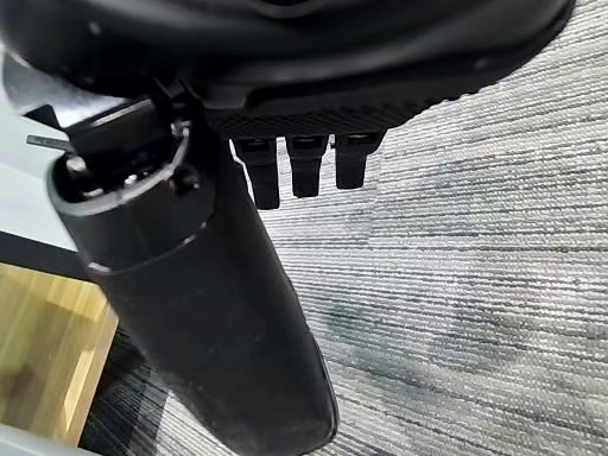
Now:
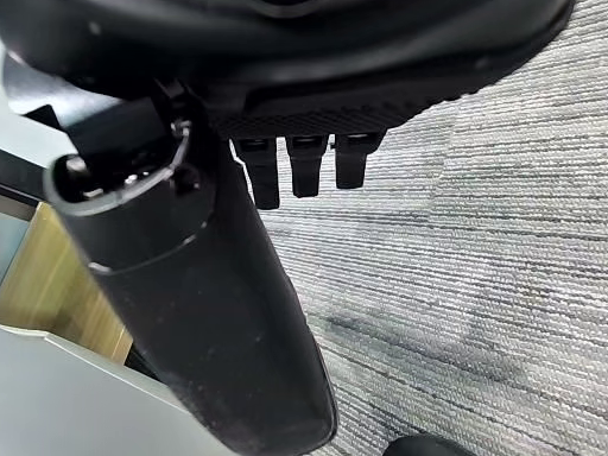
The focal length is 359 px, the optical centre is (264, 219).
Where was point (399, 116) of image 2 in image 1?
on the gripper
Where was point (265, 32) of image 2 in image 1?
on the gripper
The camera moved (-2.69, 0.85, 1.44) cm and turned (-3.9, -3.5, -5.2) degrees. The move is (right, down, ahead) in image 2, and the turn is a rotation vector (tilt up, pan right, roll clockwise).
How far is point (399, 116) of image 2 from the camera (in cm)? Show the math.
In image 1: it moves with the camera, so can't triangulate
Estimated depth ~ 6.5 cm
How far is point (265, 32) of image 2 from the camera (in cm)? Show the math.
In image 1: it moves with the camera, so can't triangulate
Estimated depth ~ 4.4 cm
